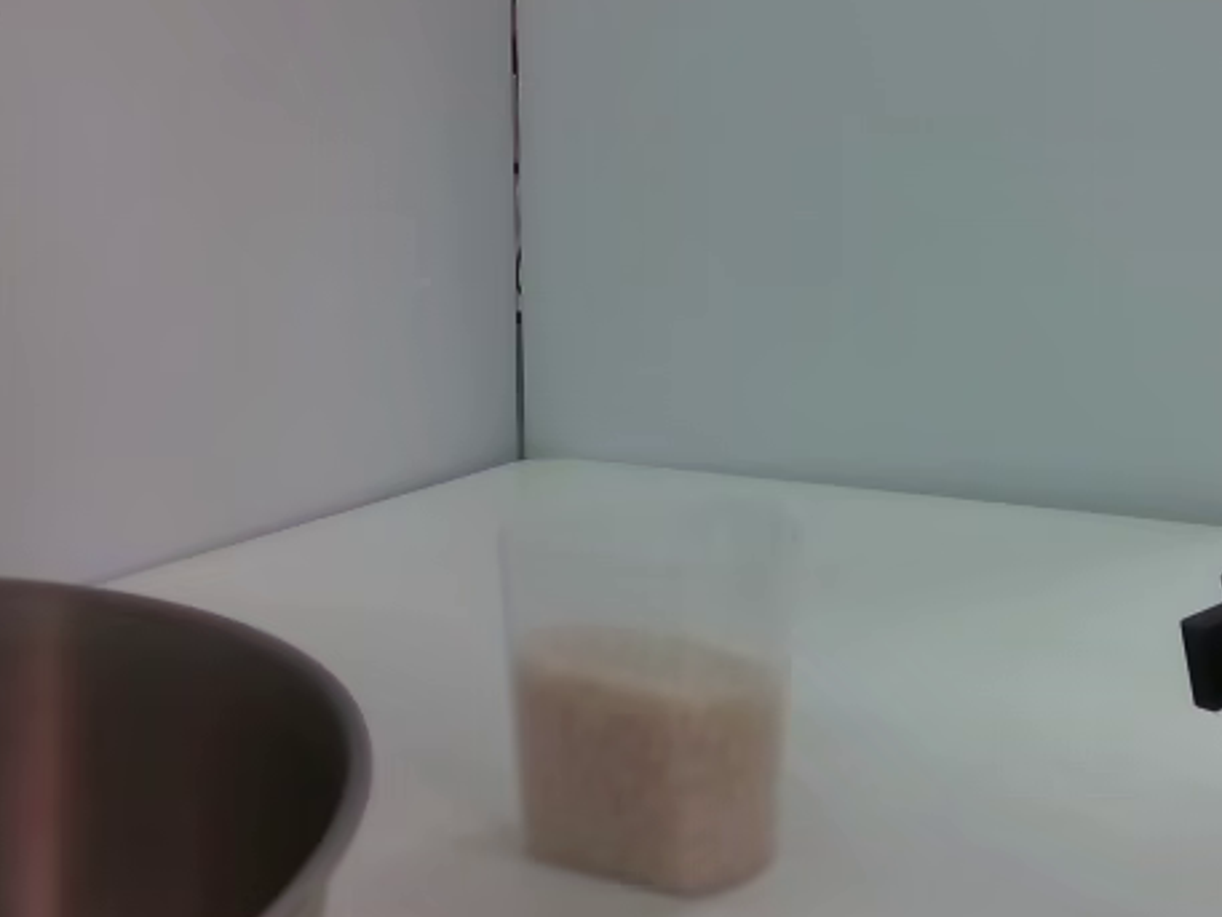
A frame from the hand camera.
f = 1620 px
- What is the depth value of the pale beige rice near (653, 749)? No need to be exact.
- 0.36 m
- width check, the pale beige rice near (653, 749) vs 0.13 m: is it wider
- No
